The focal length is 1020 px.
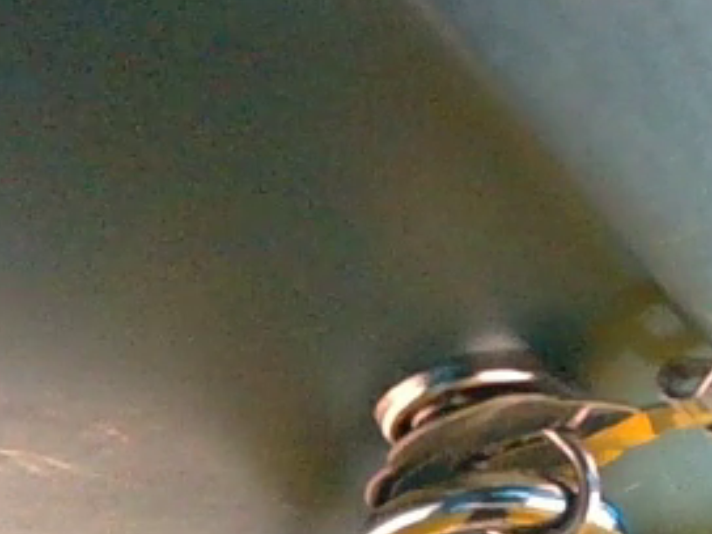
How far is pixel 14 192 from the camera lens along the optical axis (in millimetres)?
47

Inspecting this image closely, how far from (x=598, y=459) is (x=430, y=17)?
43 millimetres

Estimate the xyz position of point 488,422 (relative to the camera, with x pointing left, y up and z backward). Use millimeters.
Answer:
(-9, -10, -65)

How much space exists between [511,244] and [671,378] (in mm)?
20

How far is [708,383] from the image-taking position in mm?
65

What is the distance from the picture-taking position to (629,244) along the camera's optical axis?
0.054 metres

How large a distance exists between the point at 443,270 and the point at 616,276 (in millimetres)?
10

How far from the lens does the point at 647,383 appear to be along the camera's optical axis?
68mm

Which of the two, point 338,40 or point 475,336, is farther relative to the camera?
point 475,336

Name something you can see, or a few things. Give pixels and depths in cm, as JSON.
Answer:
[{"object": "thin steel shackle", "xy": [482, 482], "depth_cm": 6.9}]

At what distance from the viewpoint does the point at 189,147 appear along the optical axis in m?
0.045

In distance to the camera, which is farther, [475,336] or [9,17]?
[475,336]

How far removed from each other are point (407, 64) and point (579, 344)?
0.090ft

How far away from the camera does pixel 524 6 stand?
0.130 ft

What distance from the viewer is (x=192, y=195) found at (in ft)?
0.158

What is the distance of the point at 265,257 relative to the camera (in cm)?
5.3

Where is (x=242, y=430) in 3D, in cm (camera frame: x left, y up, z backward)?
(0.7, -1.1, -7.0)
